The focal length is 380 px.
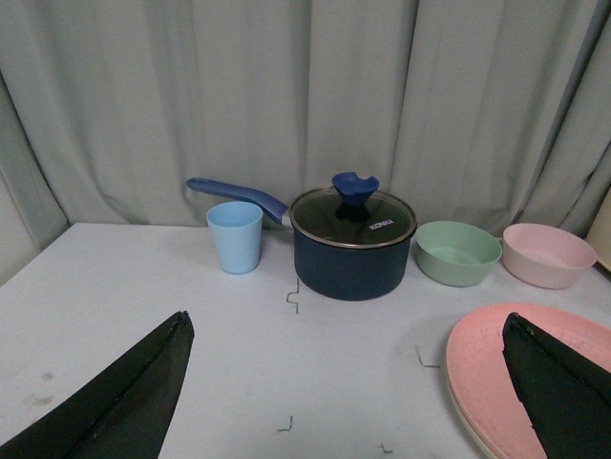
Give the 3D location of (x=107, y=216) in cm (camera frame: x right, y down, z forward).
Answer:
(-34.2, -3.2, 65.3)

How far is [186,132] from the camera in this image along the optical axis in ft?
1.804

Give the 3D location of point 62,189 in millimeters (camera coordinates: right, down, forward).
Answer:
(-394, -73, 612)

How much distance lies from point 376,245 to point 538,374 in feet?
1.210

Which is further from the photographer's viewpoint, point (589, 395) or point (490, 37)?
point (490, 37)

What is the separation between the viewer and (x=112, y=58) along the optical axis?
1.572 ft

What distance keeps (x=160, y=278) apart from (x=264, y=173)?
0.704 feet

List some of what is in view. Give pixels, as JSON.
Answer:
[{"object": "pink plate", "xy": [488, 374]}]

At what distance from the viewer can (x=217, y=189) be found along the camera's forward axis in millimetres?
568

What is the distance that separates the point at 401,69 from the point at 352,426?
1.382 ft

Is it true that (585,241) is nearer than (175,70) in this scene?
No

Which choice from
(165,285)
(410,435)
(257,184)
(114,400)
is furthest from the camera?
(257,184)

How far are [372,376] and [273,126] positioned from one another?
348mm

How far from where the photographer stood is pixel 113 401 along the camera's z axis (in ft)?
0.224

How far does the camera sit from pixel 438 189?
0.583 m

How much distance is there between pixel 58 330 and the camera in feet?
1.489

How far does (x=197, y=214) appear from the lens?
25.07 inches

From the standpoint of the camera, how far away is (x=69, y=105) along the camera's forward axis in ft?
1.716
